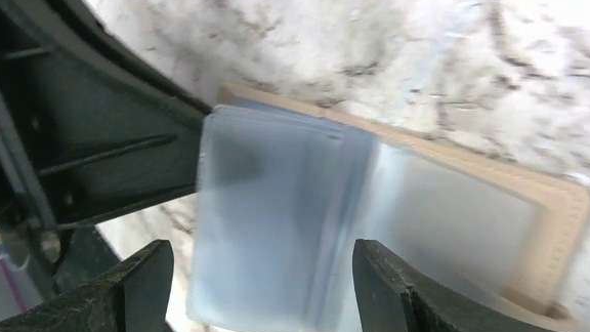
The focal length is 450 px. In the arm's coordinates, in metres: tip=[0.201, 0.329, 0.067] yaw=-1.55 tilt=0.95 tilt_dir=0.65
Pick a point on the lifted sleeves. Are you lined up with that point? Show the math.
Lifted sleeves: pixel (278, 211)
Spot straight below the gripper: (337, 224)
Gap right in the image ≈ -0.019 m
Gap up in the image ≈ 0.006 m
Image right, in the arm's axes = (cos(yaw), sin(yaw)) = (cos(-1.55), sin(-1.55)) = (0.021, -1.000)
Image up, in the arm's axes = (-sin(yaw), cos(yaw)) = (1.000, 0.021)
Move = gap right * image right + gap up * image up = -0.019 * (0.021, -1.000) + 0.006 * (1.000, 0.021) = (0.006, 0.019) m
New position = tip + move = (0.201, 0.329) + (0.006, 0.019) = (0.207, 0.348) m
Distance to move = sqrt(0.006^2 + 0.019^2) = 0.01992 m
Lined up (within 0.02 m)? 0.01992 < 0.02, so yes
